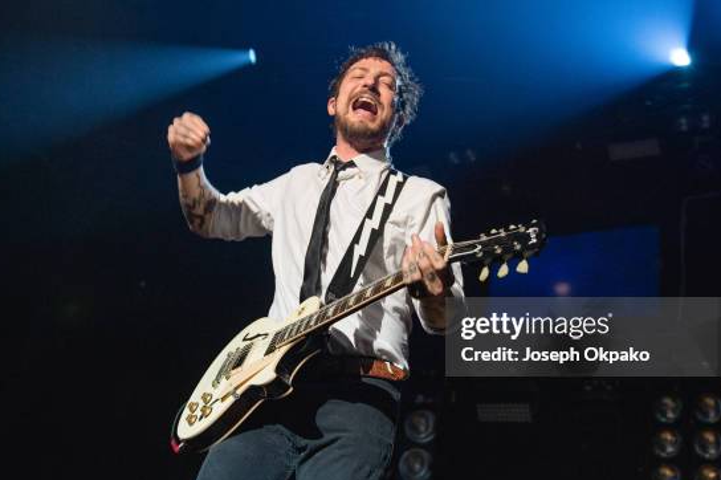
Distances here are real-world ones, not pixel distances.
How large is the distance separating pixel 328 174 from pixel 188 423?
3.30 ft

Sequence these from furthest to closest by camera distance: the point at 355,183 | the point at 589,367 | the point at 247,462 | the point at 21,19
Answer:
the point at 21,19
the point at 589,367
the point at 355,183
the point at 247,462

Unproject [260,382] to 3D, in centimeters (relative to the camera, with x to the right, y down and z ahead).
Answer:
(-28, 40, 225)

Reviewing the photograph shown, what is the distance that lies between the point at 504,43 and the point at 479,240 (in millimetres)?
3555

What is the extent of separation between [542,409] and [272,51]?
3084 millimetres

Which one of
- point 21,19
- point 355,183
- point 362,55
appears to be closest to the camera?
point 355,183

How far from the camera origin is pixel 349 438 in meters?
2.23

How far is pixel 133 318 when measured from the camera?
6028 millimetres

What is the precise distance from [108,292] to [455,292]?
418cm

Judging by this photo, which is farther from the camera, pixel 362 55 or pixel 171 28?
pixel 171 28

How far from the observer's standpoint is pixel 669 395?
4743 millimetres

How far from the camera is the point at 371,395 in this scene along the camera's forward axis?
232cm

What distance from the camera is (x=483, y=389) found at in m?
4.87

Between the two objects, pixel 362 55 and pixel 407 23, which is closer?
pixel 362 55

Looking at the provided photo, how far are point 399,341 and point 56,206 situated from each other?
4328 millimetres

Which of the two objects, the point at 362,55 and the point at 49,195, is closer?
the point at 362,55

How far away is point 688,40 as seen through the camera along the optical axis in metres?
5.39

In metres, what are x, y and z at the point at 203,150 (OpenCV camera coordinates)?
(-0.53, -0.30, 2.76)

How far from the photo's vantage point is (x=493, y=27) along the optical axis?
5516 millimetres

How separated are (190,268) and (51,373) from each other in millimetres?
1229

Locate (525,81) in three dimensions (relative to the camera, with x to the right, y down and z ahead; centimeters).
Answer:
(118, -114, 579)

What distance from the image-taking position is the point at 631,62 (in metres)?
5.58

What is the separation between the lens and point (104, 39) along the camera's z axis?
18.9 ft
